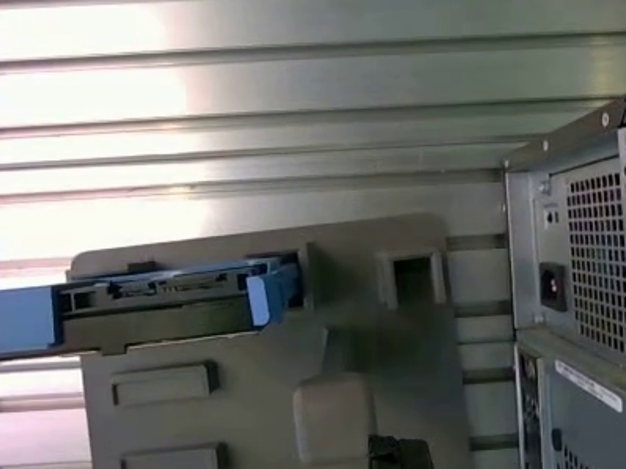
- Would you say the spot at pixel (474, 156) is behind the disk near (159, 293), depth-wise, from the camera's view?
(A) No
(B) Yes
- B
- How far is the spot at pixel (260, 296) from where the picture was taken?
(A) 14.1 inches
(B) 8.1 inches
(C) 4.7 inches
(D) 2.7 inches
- B
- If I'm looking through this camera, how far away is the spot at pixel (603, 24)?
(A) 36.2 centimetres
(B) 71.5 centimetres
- A
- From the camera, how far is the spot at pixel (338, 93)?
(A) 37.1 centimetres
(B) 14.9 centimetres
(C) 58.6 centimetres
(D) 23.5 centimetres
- A
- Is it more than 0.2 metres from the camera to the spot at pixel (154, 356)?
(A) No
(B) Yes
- B
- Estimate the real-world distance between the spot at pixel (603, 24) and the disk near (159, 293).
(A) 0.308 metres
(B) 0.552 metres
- A
